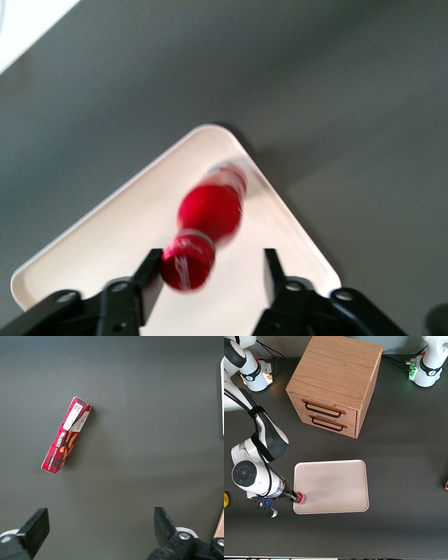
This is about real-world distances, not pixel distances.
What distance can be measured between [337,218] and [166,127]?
22.8 centimetres

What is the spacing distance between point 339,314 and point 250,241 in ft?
0.794

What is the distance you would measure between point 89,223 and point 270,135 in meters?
0.251

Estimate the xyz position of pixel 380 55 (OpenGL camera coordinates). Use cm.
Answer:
(16.4, 12.1, -28.5)

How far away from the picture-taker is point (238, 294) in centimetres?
34.4

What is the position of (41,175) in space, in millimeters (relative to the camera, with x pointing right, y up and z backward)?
(-236, -10, -340)

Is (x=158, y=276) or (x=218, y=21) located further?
(x=218, y=21)

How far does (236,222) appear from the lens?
199 millimetres

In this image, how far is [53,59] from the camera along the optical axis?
31.4 centimetres

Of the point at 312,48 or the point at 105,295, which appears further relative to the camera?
the point at 312,48

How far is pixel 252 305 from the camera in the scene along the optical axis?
345mm

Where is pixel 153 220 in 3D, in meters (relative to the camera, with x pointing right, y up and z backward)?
(-0.092, -0.064, -0.335)

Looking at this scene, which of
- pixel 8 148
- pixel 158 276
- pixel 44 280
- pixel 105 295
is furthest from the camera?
pixel 44 280

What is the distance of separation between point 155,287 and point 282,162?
21.5 centimetres

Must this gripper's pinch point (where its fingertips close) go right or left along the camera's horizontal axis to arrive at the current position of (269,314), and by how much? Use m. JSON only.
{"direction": "right", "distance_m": 0.023}

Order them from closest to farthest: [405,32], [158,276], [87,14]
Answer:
[158,276] < [405,32] < [87,14]

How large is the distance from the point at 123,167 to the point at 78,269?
0.156 meters

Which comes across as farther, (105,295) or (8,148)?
(8,148)

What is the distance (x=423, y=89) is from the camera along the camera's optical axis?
0.944 feet

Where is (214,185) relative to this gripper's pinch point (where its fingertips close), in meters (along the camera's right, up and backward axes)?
(0.000, 0.040, -0.053)

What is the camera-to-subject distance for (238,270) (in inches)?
13.30

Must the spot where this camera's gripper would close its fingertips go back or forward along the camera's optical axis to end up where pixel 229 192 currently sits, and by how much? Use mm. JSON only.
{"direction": "forward", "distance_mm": 57}

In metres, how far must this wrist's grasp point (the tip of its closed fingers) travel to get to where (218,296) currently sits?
0.223

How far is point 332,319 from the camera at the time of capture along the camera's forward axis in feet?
0.304

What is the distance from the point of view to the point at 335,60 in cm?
29.0

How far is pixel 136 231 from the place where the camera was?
13.34 inches

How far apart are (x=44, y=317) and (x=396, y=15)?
36.8cm
